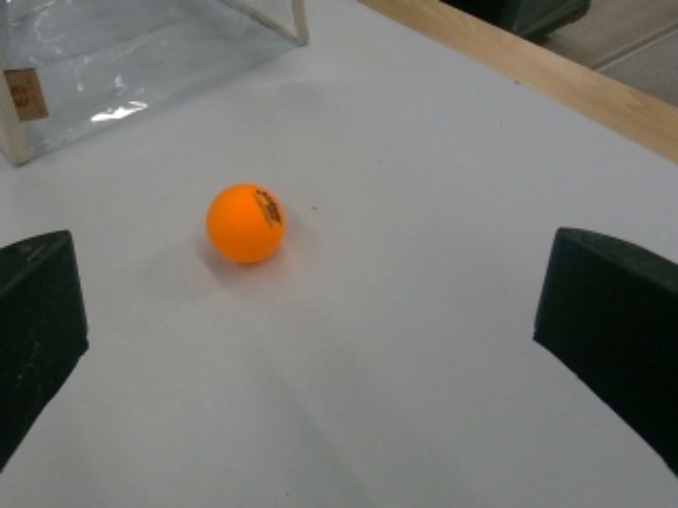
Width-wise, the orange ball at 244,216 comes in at 1.5 in.
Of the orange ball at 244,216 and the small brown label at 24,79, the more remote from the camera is the small brown label.
